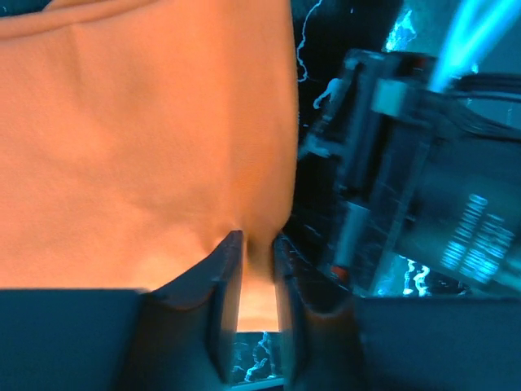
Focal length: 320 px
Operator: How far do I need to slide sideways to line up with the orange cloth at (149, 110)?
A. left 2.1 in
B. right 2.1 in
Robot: A
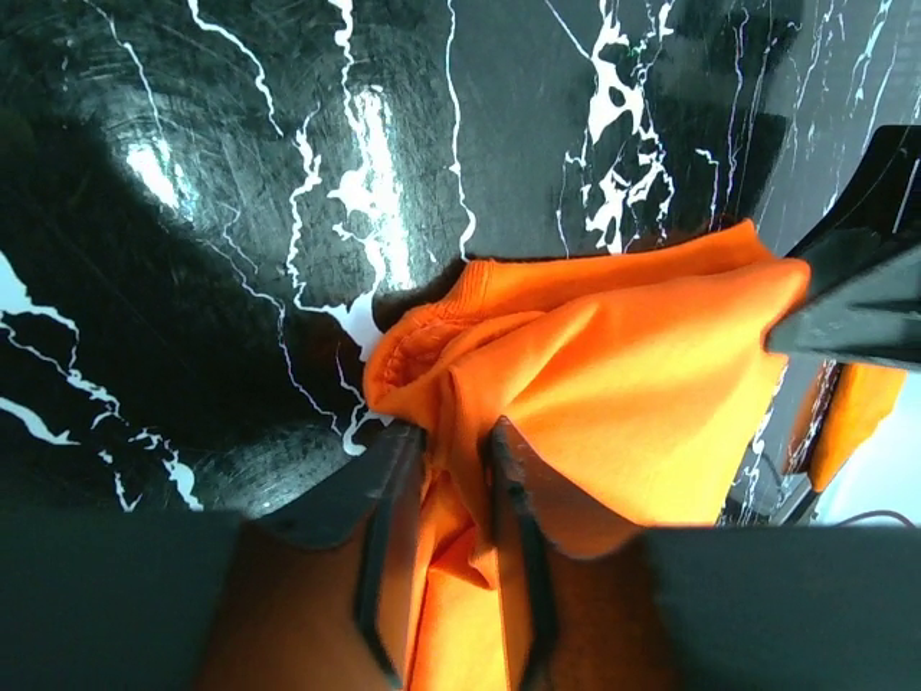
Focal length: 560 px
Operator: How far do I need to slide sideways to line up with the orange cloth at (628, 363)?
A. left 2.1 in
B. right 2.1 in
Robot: B
